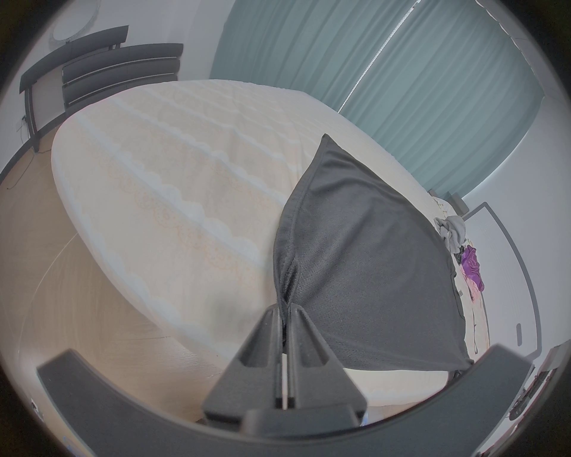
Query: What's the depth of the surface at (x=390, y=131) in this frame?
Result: Around 45.3 inches.
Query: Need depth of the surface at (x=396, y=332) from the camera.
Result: Around 5.3 inches.
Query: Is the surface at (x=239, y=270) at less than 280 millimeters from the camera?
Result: Yep.
